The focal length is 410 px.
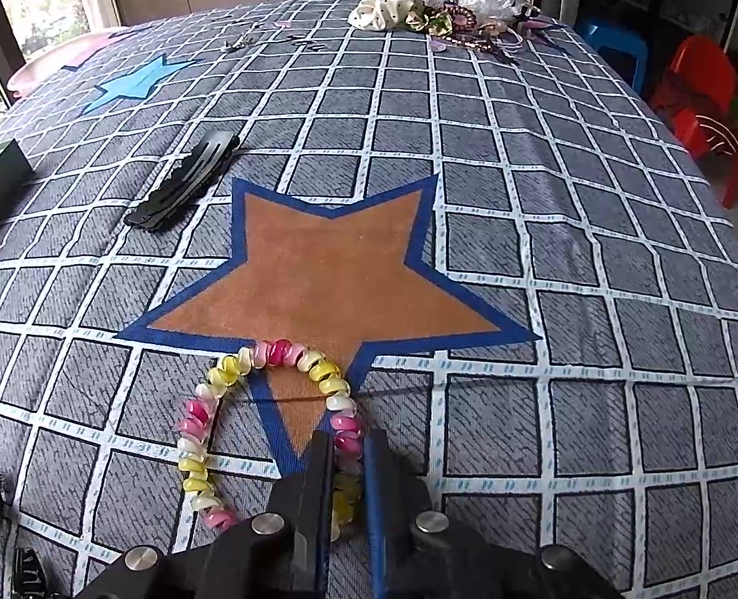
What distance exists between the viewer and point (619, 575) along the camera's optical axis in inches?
3.80

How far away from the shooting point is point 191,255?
176mm

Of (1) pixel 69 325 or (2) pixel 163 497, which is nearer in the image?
(2) pixel 163 497

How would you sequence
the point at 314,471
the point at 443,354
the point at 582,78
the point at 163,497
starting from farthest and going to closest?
1. the point at 582,78
2. the point at 443,354
3. the point at 163,497
4. the point at 314,471

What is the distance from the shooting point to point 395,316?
15.6 centimetres

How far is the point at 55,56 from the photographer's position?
2.755ft

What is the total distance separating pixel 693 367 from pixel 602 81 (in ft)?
1.08

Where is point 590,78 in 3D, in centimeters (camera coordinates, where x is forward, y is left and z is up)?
(33.2, -22.7, 23.1)

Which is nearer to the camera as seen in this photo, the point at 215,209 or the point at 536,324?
the point at 536,324

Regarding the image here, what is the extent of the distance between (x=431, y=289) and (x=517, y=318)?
0.04m

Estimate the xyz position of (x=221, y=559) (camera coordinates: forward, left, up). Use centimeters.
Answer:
(5.8, 2.6, -4.6)

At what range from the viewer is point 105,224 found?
0.19 meters

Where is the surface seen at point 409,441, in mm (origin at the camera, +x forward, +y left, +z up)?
(127, -14, -46)

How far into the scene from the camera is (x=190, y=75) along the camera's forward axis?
0.31m

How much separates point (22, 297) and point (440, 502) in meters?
0.23

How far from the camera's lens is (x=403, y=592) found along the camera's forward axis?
2.27 inches

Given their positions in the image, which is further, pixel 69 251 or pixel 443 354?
pixel 69 251

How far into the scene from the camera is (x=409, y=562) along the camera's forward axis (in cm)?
6.4

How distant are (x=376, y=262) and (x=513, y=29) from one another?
15.49 inches

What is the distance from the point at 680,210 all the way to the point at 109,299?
33.4 cm

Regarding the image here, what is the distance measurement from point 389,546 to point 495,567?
21mm

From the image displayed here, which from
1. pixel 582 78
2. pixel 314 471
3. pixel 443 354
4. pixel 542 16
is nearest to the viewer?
pixel 314 471

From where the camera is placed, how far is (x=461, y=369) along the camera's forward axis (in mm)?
142
